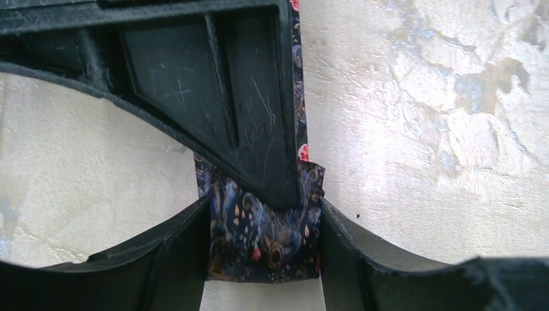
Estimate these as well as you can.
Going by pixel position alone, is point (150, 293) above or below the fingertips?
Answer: Below
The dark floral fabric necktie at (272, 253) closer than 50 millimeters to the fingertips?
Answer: Yes
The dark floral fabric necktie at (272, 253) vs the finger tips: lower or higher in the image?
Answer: Lower
